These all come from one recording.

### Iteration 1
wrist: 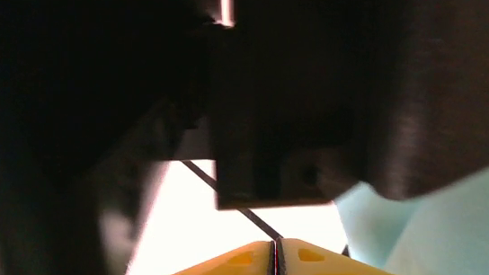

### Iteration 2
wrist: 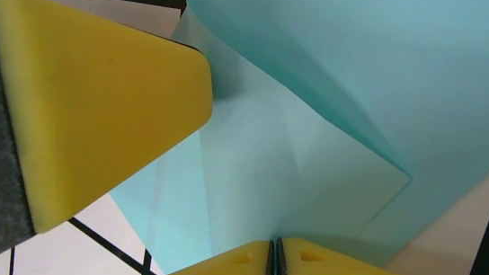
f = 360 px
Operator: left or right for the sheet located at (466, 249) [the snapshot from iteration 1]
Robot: right
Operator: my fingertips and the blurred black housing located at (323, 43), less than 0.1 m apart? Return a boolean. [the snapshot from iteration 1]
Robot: true
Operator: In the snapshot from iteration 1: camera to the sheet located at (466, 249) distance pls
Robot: 0.095 m
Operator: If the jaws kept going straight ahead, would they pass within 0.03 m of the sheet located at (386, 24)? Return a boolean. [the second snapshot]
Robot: false
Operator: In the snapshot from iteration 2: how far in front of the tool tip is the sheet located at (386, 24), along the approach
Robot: 0.018 m
